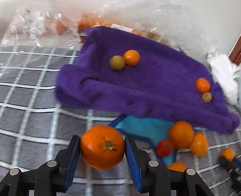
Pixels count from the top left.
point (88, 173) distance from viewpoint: 4.5 inches
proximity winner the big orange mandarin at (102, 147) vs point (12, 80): the big orange mandarin at (102, 147)
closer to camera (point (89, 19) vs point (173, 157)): point (173, 157)
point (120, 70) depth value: 8.8 inches
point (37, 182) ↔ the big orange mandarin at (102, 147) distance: 2.2 inches
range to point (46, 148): 4.5 inches
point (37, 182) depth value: 1.8 inches
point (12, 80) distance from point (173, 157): 10.8 inches
